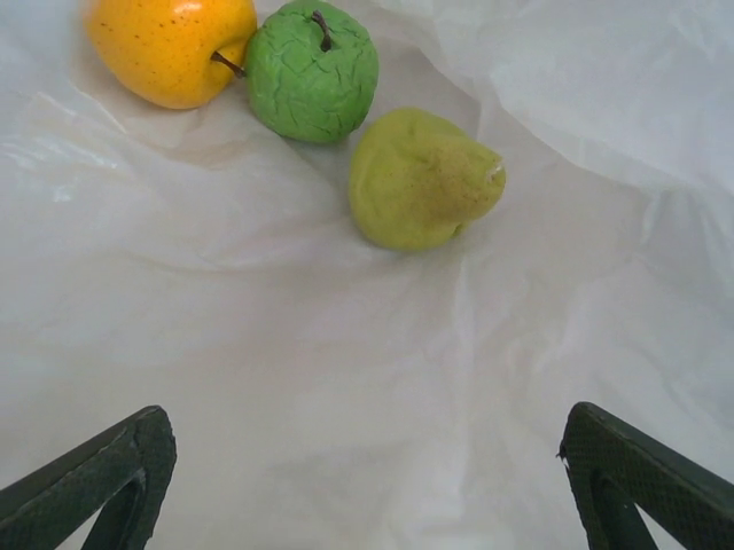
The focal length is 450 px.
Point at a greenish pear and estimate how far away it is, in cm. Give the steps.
Pixel: (422, 178)
Endpoints: (378, 244), (458, 127)
Apparent span = sqrt((458 - 378)**2 + (244 - 127)**2) = 142 px
Physical span ~ 6.8 cm
Depth = focal length * physical span / apparent span = 450 * 6.8 / 142 = 21.5 cm
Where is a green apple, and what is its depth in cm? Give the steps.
Pixel: (312, 71)
Endpoints: (247, 50), (374, 92)
Apparent span = sqrt((374 - 247)**2 + (92 - 50)**2) = 134 px
Physical span ~ 6.6 cm
Depth = focal length * physical span / apparent span = 450 * 6.6 / 134 = 22.2 cm
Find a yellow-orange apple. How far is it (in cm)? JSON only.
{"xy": [172, 46], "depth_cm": 20.2}
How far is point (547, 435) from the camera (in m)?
0.224
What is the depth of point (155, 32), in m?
0.197
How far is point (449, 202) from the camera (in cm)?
19.6
